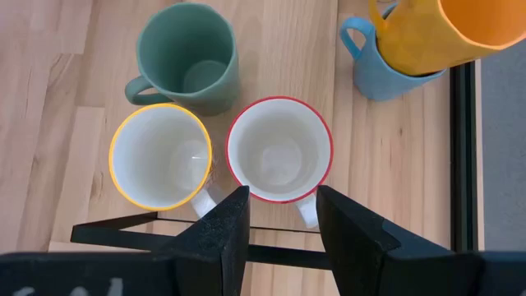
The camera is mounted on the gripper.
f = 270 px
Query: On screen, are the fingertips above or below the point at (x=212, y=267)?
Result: above
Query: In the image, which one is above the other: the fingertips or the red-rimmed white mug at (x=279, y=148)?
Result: the red-rimmed white mug at (x=279, y=148)
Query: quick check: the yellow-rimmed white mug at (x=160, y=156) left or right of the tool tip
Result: left
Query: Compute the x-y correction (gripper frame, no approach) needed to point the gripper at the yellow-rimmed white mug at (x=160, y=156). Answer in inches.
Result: left 4.5, down 1.9
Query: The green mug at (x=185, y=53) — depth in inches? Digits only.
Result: 12.1
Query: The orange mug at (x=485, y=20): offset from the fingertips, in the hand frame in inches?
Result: right 7.2, up 3.1, forward 6.2
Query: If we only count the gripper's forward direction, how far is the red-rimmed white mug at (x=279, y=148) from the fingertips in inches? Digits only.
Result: 8.0
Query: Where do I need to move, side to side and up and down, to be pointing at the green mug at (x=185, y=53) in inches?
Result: left 3.8, up 2.0
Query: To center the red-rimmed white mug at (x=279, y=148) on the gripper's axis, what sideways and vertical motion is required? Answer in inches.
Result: right 0.5, down 2.2
